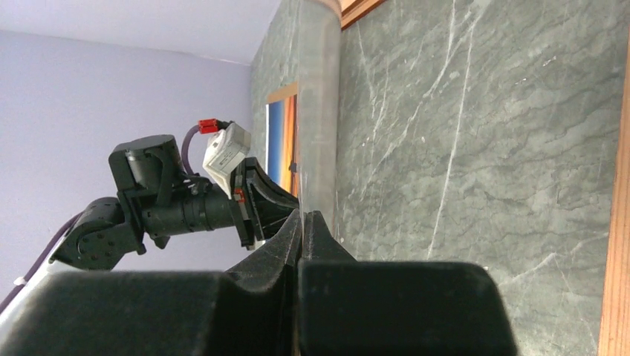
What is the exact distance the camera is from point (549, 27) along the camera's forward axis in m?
0.173

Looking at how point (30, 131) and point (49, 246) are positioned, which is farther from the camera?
point (30, 131)

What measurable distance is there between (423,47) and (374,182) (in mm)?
134

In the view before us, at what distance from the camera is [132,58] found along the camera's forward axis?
0.805 meters

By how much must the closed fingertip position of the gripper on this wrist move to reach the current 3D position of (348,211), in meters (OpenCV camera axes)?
(0.038, 0.022, 0.229)

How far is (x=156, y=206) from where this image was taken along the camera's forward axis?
1.204 ft

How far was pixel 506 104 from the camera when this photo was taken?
0.196 meters

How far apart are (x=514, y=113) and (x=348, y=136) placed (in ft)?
0.671

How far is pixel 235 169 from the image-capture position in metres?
0.362

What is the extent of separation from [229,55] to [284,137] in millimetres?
405

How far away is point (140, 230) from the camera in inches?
14.30

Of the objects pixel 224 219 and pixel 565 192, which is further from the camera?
pixel 224 219

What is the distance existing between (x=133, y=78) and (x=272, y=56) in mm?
379

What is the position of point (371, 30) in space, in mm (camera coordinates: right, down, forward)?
(53, -153, 334)

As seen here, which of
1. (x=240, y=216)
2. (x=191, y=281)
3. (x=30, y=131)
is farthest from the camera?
(x=30, y=131)

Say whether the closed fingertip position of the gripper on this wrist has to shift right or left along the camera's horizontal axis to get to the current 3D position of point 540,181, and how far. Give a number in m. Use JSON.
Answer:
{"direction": "right", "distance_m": 0.128}

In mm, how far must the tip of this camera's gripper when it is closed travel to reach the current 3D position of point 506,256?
132

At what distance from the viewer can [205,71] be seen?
2.877 feet

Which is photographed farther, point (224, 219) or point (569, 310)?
point (224, 219)

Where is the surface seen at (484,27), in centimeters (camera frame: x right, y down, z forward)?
(10.8, -9.8, 21.0)

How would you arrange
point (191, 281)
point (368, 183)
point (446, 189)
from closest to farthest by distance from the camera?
point (191, 281), point (446, 189), point (368, 183)

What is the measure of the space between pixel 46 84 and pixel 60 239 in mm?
578

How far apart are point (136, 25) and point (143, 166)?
513mm

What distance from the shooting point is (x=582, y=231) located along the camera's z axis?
158 millimetres

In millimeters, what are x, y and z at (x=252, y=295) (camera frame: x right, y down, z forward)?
(-9, 16, 43)

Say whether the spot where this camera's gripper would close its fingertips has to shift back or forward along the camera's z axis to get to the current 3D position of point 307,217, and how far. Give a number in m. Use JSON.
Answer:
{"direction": "back", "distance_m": 0.021}

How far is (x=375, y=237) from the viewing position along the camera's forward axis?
12.87 inches
